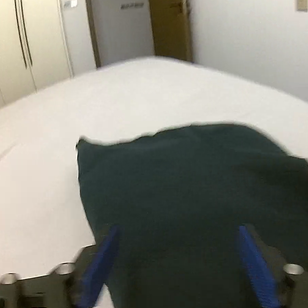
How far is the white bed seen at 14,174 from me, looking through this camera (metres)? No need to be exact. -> Approximately 0.40 m.
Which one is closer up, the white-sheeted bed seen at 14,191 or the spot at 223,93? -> The white-sheeted bed seen at 14,191.
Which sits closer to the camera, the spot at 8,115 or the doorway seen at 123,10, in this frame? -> The spot at 8,115.
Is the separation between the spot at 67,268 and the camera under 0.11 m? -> Yes.
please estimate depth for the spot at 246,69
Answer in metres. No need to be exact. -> Approximately 1.59 m.
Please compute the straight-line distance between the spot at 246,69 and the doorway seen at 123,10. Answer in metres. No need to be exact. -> Approximately 2.51 m.
